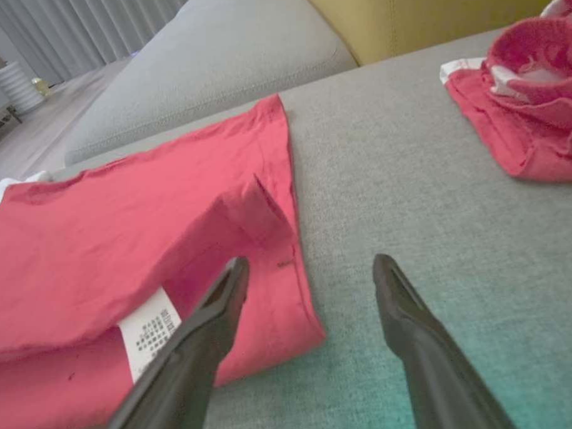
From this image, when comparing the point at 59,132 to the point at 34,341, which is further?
the point at 59,132

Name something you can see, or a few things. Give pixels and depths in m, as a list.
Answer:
- yellow panel [424, 16]: 0.411 m

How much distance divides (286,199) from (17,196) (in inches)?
11.15

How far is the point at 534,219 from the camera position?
12.8 centimetres

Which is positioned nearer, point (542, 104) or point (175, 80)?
point (542, 104)

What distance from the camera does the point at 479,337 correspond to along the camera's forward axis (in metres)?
0.103

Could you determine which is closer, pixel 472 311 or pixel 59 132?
pixel 472 311

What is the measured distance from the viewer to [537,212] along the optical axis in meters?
0.129

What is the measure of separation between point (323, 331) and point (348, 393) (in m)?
0.023

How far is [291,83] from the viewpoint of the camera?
0.505 meters

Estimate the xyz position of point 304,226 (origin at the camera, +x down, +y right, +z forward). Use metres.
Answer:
(0.006, 0.010, 0.164)

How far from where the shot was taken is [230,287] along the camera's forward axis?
92 millimetres

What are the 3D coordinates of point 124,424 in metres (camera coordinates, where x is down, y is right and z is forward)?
(0.039, -0.030, 0.055)

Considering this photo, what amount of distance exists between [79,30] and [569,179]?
4.110m

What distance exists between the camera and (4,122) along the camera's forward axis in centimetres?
280.9

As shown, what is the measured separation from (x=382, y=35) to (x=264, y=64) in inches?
7.47

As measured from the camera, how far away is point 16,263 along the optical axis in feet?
0.759

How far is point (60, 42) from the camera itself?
3225 mm
